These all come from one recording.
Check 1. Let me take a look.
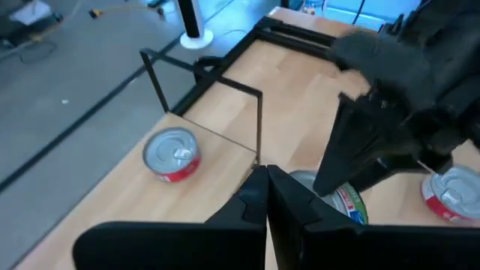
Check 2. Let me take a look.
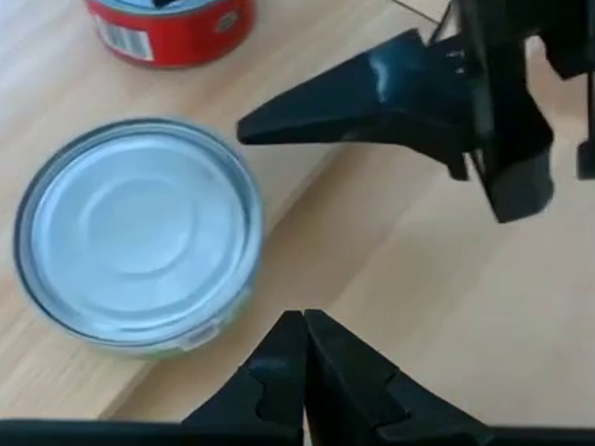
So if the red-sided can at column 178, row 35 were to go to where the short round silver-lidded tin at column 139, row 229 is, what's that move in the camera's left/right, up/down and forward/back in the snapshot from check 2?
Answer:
left: 0.004 m, down: 0.088 m, back: 0.053 m
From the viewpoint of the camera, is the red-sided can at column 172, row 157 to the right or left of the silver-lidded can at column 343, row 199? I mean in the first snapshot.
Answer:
left
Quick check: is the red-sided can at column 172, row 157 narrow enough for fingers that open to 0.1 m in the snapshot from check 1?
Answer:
yes
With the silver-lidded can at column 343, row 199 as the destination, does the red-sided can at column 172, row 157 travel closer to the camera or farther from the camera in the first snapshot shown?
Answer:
closer
